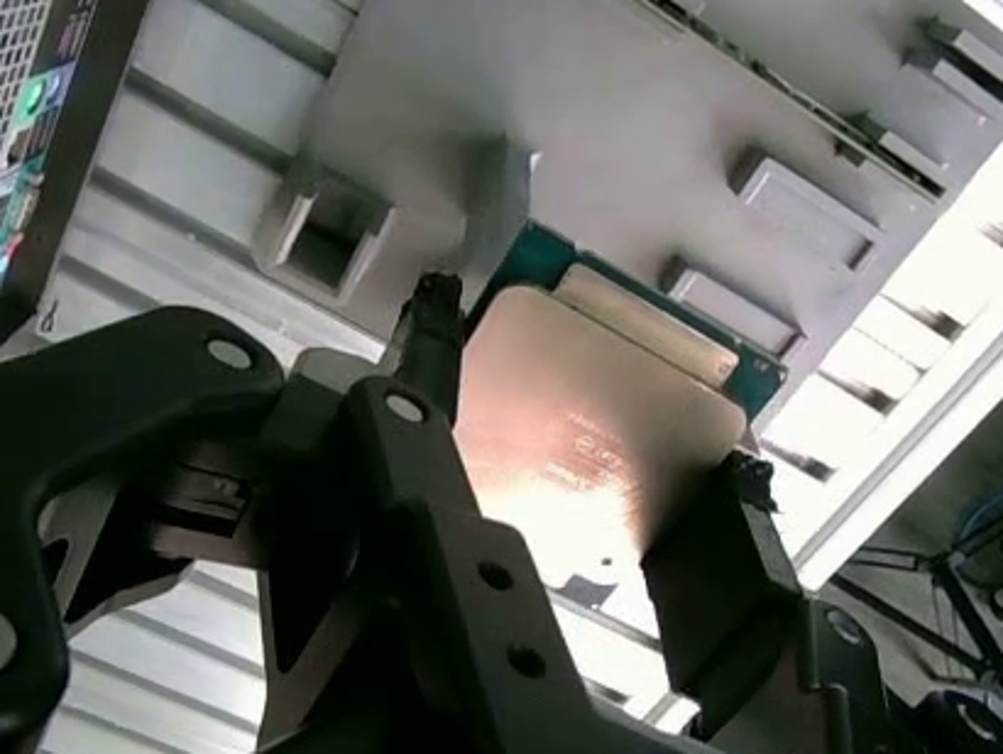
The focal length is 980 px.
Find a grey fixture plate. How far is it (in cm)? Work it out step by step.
Position in the image: (488, 40)
Edge pixels: (329, 85), (978, 166)
Size in the image = √((978 - 329)² + (166 - 85)²) = 654 px
Physical size ≈ 23.4 cm
Depth = focal length · physical size / size in the image = 980 · 23.4 / 654 = 35.1 cm
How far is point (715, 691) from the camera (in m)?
0.129
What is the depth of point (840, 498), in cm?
43.4
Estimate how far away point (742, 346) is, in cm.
14.0
